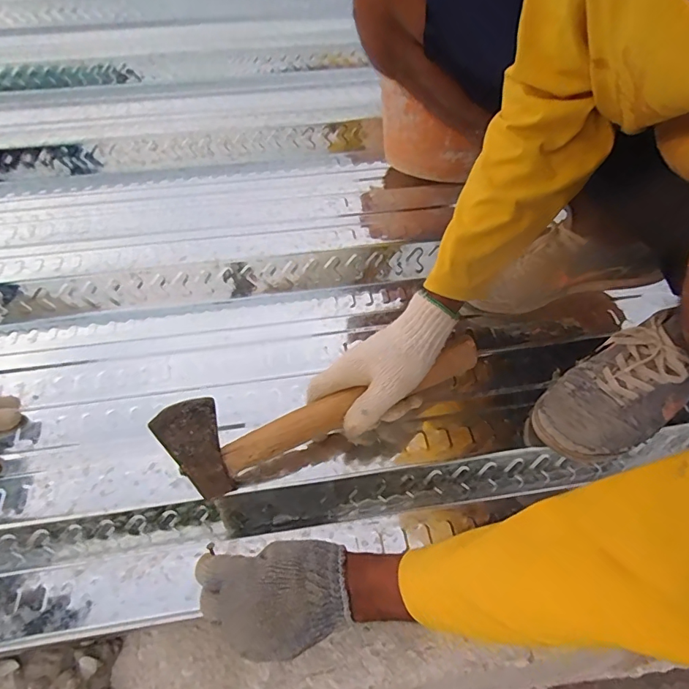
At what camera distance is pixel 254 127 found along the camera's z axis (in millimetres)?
904

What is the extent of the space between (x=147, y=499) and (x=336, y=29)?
1178mm

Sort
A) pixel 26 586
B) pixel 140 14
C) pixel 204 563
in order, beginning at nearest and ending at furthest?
pixel 204 563 → pixel 26 586 → pixel 140 14

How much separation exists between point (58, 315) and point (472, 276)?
60.5 centimetres

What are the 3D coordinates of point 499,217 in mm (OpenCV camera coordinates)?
(151, -124, 452)

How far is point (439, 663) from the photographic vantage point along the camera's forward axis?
47.6 cm

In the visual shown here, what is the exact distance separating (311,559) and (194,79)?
1.103 meters

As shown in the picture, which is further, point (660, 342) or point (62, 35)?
point (62, 35)

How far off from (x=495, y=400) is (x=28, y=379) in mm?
629

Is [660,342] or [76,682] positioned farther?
[660,342]

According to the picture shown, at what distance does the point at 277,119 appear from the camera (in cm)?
91.9

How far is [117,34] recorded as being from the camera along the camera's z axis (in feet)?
3.862

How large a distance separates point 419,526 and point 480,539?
172 mm

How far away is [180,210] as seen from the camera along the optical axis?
785mm

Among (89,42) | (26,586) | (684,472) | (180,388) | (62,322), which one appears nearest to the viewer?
(684,472)

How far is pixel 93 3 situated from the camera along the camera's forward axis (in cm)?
129.5

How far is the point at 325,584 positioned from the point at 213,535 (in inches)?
6.10

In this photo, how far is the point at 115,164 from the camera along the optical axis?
0.902 meters

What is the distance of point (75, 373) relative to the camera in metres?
0.649

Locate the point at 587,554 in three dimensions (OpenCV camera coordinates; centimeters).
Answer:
(14.9, 12.9, 28.5)

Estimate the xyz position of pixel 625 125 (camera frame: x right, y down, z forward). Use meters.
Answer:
(0.231, -0.180, 0.382)

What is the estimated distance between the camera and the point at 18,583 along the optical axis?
1.623 feet

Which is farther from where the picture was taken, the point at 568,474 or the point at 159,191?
the point at 159,191
